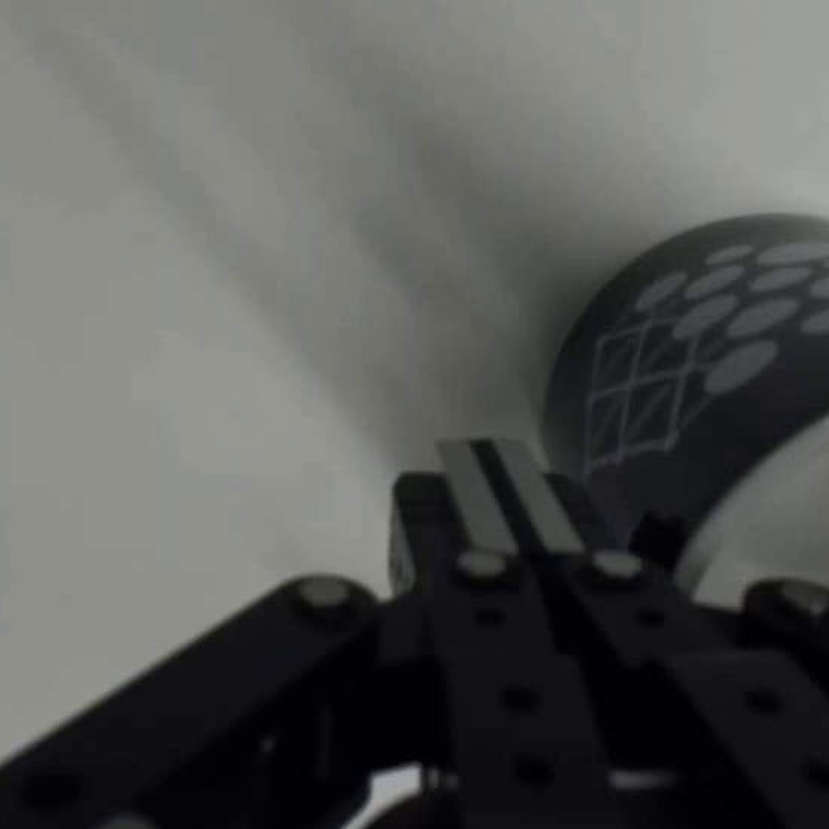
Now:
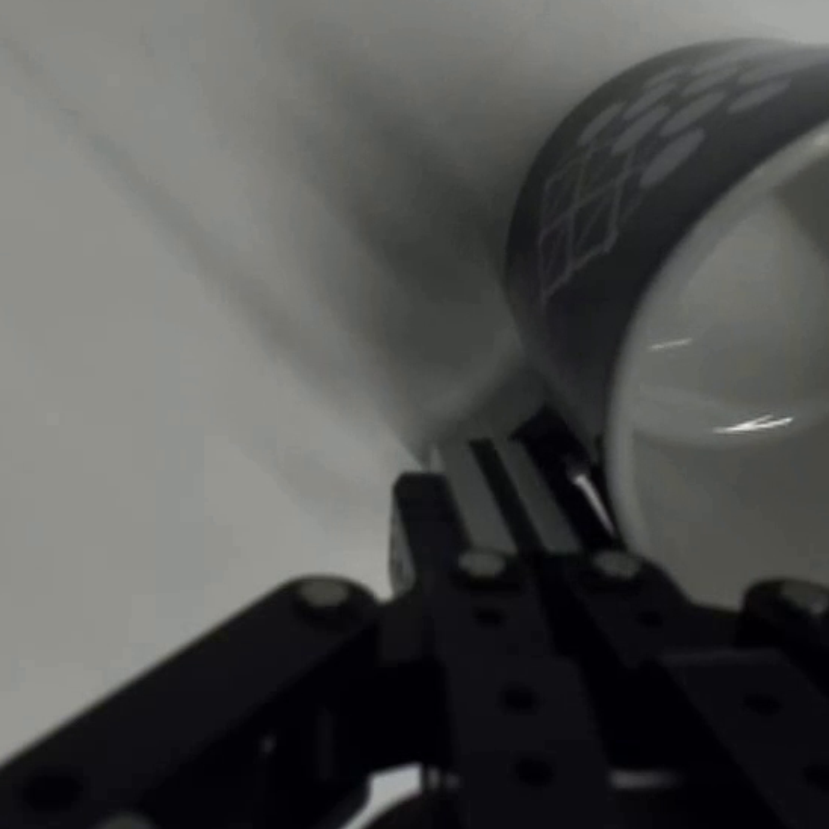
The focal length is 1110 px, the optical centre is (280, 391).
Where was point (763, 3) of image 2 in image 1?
[812, 191]
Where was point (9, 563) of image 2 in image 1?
[41, 683]
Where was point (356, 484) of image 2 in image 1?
hidden
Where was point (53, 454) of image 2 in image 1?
[90, 581]
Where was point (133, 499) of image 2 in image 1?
[167, 629]
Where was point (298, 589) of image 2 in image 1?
on the gripper
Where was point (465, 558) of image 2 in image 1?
on the gripper
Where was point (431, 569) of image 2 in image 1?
on the gripper
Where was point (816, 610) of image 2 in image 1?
on the gripper
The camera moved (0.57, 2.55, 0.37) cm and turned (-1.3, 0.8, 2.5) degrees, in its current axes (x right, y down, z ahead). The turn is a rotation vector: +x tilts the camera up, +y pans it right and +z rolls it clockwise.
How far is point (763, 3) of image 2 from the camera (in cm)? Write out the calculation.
Match in image 1: (812, 191)
Lens distortion: small
Corrected for the turn = (812, 191) rotated by (1.3, -0.8, -2.5) degrees = (786, 144)
Shift in y = 144 − 3 = 141 px
Pixels from centre = 144 − 391 = -247 px
Depth = (focal length × move down − pixels from centre × move ahead) ÷ shift = (1110 × 2.55 − (-247) × 0.37) ÷ 141 = (2830.5 − (-91.39)) ÷ 141 = 2921.89 ÷ 141 = 20.7 cm
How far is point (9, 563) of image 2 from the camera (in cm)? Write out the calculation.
Match in image 1: (41, 683)
Lens distortion: small
Corrected for the turn = (41, 683) rotated by (1.3, -0.8, -2.5) degrees = (39, 668)
Shift in y = 668 − 563 = 105 px
Pixels from centre = 668 − 391 = 277 px
Depth = (focal length × move down − pixels from centre × move ahead) ÷ shift = (1110 × 2.55 − 277 × 0.37) ÷ 105 = (2830.5 − 102.49) ÷ 105 = 2728.01 ÷ 105 = 26.0 cm
